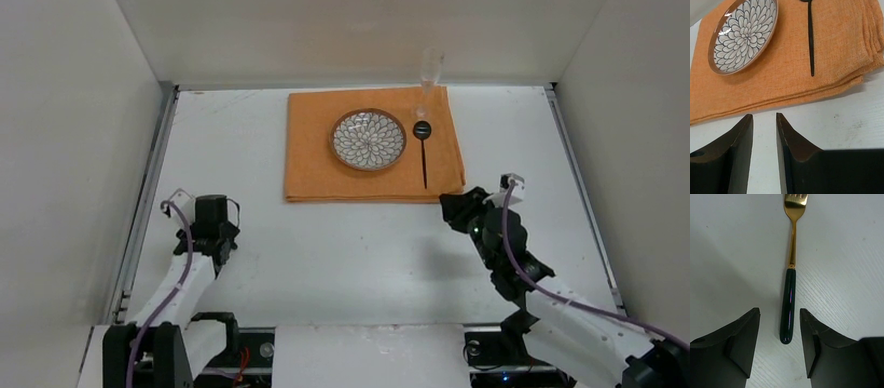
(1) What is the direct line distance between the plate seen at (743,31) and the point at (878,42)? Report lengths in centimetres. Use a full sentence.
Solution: The actual distance between the plate seen at (743,31) and the point at (878,42) is close to 29.2 cm.
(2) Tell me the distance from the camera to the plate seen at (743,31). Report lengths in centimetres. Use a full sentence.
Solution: In this image, the depth of the plate seen at (743,31) is roughly 42.6 cm.
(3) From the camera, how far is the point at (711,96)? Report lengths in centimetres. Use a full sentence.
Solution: The z-distance from the camera to the point at (711,96) is 42.2 cm.
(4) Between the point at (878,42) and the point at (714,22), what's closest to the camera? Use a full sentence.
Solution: In the comparison between the point at (878,42) and the point at (714,22), the closer to the camera is the point at (878,42).
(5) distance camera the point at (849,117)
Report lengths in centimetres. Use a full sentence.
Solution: The point at (849,117) lies at roughly 25.2 cm from the camera.
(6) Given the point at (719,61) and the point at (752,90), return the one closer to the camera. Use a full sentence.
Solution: In the depth comparison of the point at (719,61) and the point at (752,90), the closer one is the point at (752,90).
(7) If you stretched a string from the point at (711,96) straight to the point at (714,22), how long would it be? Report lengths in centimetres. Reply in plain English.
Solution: Straight-line distance, the point at (711,96) to the point at (714,22): 24.2 cm.
